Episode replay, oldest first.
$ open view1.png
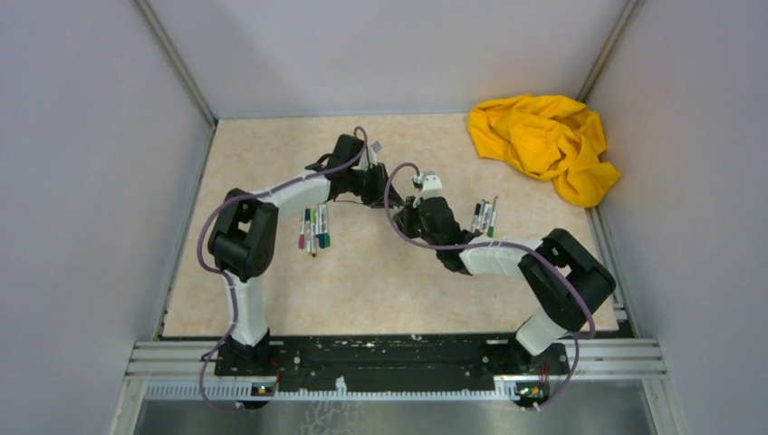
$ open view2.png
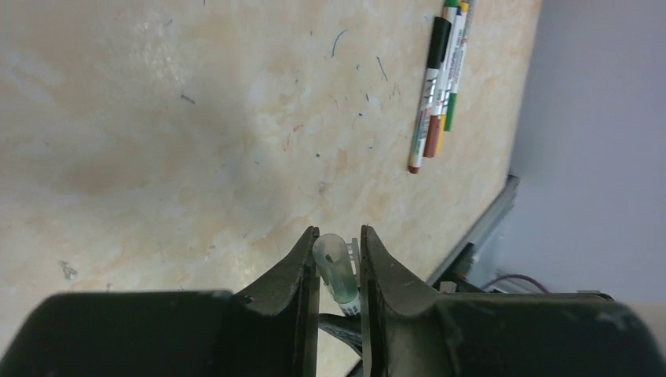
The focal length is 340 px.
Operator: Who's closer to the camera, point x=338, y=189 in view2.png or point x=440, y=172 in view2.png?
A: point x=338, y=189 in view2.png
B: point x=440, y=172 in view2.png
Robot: A
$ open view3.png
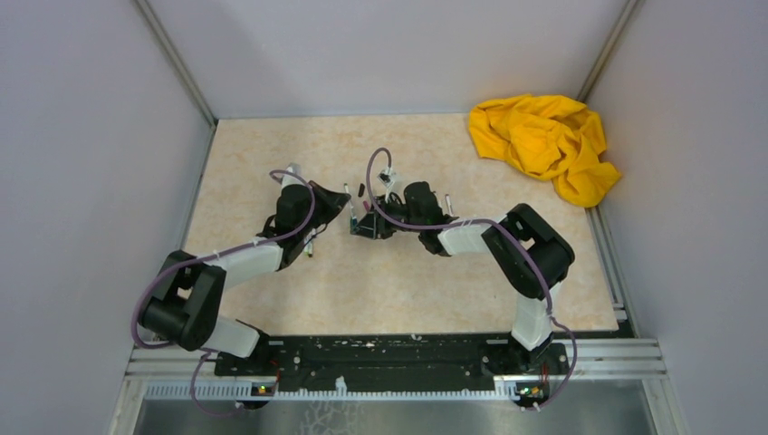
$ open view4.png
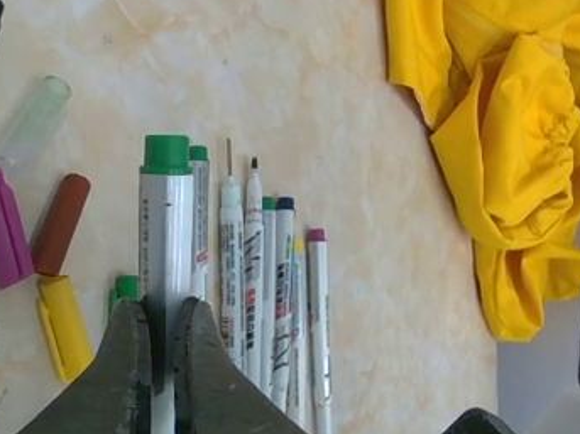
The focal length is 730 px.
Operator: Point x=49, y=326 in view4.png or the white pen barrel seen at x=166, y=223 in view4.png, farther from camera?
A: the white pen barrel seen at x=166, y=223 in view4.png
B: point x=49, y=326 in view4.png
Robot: B
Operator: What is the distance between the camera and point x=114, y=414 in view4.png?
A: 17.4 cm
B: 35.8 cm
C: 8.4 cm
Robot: C
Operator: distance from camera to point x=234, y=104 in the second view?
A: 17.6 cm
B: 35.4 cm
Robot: A
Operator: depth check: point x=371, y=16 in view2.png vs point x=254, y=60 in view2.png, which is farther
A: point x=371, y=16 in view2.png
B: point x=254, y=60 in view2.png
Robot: A
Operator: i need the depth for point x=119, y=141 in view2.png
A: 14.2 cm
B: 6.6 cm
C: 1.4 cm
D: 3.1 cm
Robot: A
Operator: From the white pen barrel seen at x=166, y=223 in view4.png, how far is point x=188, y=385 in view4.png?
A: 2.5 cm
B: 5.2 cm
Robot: B
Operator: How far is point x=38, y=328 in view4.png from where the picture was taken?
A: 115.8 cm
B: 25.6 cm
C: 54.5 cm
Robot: B
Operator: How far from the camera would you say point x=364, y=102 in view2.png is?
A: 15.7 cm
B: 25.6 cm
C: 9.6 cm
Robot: B
